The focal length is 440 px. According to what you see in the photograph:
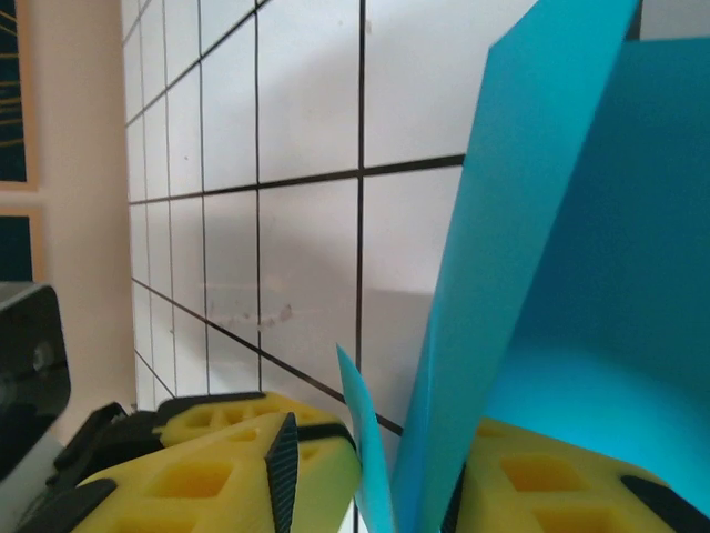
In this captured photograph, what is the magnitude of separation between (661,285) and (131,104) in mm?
596

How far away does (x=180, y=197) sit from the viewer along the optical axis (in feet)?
1.278

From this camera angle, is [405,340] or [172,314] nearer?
[405,340]

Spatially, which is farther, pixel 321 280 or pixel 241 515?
pixel 321 280

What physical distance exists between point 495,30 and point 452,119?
27 mm

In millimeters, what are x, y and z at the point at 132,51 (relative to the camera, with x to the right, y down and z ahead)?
(-265, -261, 517)

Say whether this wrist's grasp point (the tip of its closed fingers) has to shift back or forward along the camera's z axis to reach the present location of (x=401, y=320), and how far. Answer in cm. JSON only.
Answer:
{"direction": "forward", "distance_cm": 7.3}

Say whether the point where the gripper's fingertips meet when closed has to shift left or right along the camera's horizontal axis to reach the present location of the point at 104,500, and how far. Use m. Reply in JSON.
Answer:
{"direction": "left", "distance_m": 0.037}

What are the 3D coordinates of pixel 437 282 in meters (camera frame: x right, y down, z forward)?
(0.028, 0.004, 0.148)

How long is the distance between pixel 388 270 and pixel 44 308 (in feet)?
0.380

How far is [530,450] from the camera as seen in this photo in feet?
0.232

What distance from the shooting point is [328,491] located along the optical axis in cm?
12.9

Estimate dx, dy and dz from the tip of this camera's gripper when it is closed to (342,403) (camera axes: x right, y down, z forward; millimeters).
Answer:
(-8, 26, 108)

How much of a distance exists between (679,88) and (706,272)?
3.9 cm

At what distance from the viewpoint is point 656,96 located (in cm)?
9.5

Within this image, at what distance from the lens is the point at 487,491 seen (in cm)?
6.1

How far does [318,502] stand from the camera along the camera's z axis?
12.6 cm

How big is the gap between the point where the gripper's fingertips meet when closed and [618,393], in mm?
63

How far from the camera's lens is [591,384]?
4.32 inches

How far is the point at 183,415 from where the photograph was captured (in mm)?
155

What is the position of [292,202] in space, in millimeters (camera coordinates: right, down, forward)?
(-32, -36, 227)

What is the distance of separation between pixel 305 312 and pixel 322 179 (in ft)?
0.221

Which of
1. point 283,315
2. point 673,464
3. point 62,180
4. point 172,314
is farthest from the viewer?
point 62,180

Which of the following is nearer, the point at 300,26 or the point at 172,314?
the point at 300,26

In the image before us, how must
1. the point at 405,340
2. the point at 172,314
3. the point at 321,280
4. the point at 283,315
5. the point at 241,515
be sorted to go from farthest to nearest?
the point at 172,314 > the point at 283,315 > the point at 321,280 > the point at 405,340 > the point at 241,515

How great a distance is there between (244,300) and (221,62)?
6.34 inches

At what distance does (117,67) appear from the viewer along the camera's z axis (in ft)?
1.918
